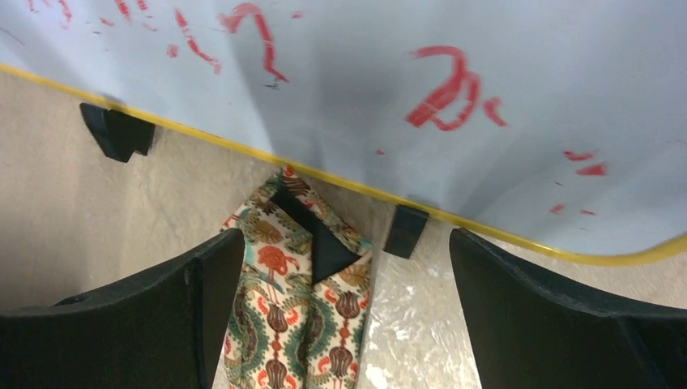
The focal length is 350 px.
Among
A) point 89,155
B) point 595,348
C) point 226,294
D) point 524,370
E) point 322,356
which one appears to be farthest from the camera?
point 89,155

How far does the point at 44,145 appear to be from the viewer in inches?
8.41

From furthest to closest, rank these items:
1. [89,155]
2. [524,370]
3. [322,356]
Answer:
[89,155] > [322,356] > [524,370]

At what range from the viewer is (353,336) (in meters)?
0.182

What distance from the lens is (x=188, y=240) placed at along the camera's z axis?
201mm

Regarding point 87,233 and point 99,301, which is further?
point 87,233

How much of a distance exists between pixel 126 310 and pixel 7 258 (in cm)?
24.3

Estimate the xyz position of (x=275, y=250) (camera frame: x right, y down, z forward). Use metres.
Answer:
(-0.036, 0.024, 0.170)

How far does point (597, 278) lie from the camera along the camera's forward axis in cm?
16.0

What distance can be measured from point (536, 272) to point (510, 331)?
0.057ft

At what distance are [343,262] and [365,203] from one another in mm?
32

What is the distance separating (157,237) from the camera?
0.205 metres

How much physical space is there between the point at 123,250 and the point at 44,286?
0.232 feet

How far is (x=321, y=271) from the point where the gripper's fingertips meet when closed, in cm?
3.7

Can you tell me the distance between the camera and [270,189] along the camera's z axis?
0.178 m

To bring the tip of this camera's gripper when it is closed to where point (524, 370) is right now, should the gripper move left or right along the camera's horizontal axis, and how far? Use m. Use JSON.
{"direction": "right", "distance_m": 0.045}

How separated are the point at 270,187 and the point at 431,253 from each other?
87 millimetres

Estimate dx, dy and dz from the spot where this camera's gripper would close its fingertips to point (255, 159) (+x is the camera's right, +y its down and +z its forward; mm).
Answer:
(-49, -37, 37)

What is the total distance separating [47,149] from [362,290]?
0.690 ft

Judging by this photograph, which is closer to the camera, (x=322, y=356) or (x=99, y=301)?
(x=99, y=301)

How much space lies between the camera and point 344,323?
181mm

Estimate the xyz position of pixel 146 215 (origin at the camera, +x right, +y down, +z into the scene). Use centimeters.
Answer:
(-12.0, 0.9, 20.5)

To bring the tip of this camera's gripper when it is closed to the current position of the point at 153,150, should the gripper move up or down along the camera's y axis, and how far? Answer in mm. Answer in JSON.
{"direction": "up", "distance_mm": 44}

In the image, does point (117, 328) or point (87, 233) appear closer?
point (117, 328)

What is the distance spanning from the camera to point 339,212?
0.592ft

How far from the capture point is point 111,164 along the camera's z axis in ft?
0.674

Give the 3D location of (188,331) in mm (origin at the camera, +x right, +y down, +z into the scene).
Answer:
(-46, 37, 98)
